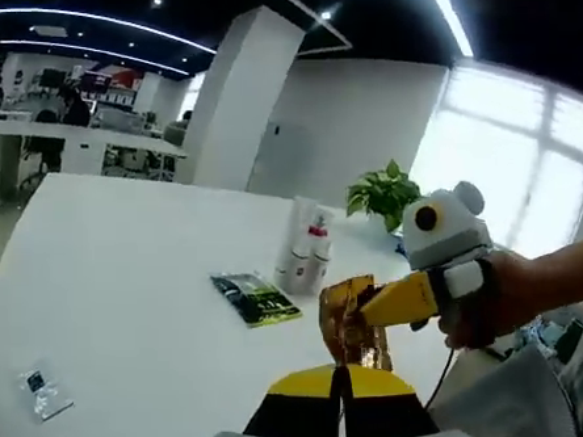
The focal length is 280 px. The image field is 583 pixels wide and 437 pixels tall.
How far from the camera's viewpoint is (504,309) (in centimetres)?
18.6

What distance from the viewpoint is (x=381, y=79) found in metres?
2.73

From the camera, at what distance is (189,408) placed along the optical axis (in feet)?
0.70

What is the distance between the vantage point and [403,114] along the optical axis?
8.322ft

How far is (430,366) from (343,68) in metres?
3.48

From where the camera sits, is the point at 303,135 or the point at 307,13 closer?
the point at 307,13

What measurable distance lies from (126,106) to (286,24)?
4882mm

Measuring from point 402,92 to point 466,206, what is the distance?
2855 mm

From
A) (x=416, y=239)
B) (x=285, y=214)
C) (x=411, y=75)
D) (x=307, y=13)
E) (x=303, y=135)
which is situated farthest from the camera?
(x=303, y=135)

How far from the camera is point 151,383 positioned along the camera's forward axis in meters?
0.23

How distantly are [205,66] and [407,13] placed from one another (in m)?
4.40

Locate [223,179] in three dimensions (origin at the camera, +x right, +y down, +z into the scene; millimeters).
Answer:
(-726, -419, 2881)

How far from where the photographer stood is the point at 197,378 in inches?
10.11

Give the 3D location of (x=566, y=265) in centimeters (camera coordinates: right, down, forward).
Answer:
(25.9, 4.1, 16.3)

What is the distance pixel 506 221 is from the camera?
5.938ft

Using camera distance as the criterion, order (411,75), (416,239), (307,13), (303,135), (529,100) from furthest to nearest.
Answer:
(303,135)
(411,75)
(307,13)
(529,100)
(416,239)

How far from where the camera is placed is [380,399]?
71mm

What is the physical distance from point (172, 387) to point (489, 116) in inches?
110.15

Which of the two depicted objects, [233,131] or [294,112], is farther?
[294,112]

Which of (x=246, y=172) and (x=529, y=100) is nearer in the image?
(x=529, y=100)

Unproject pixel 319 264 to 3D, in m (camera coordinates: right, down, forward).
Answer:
(0.053, 0.088, 0.524)

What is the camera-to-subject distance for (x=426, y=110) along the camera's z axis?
237.4 centimetres

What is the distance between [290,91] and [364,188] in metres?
2.94
